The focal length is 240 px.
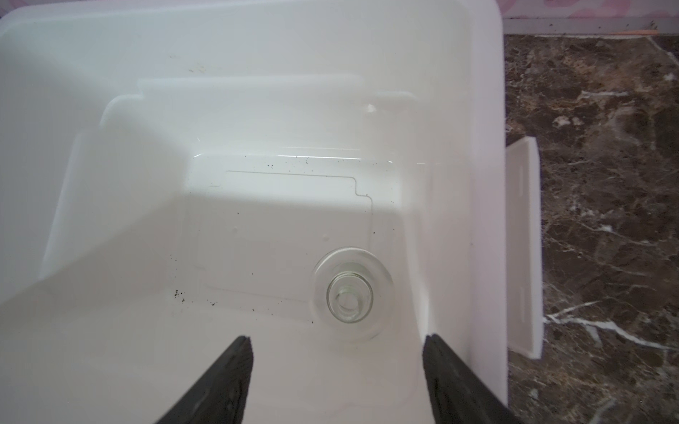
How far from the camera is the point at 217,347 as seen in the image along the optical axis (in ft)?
0.853

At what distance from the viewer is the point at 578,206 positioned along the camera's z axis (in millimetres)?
248

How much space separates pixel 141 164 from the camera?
0.254 meters

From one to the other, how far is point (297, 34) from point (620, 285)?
0.346 meters

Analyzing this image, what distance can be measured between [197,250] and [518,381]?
36.6 cm

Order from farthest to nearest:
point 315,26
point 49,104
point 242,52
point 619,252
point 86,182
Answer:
point 619,252 → point 86,182 → point 49,104 → point 242,52 → point 315,26

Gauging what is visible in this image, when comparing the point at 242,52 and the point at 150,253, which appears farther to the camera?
the point at 150,253

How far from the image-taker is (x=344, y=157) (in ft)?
0.932

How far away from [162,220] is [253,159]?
0.125m

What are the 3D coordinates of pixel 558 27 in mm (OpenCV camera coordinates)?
(262, -206, 292)

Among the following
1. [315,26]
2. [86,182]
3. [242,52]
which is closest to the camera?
[315,26]

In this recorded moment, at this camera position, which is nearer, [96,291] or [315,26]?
[315,26]

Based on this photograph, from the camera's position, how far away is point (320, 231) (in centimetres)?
27.5

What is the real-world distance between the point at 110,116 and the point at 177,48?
12.3 centimetres

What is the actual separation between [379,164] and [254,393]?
25.7 cm

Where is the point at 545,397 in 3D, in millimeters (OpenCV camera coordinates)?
(192, 162, 227)

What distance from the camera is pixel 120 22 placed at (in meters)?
0.151

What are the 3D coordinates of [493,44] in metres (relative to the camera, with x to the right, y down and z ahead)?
(0.073, -0.075, 0.116)

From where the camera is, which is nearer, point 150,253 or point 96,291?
point 96,291

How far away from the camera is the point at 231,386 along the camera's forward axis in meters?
0.076

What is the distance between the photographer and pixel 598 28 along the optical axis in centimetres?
28.3

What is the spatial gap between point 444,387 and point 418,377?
0.538ft

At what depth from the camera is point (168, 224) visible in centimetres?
28.9
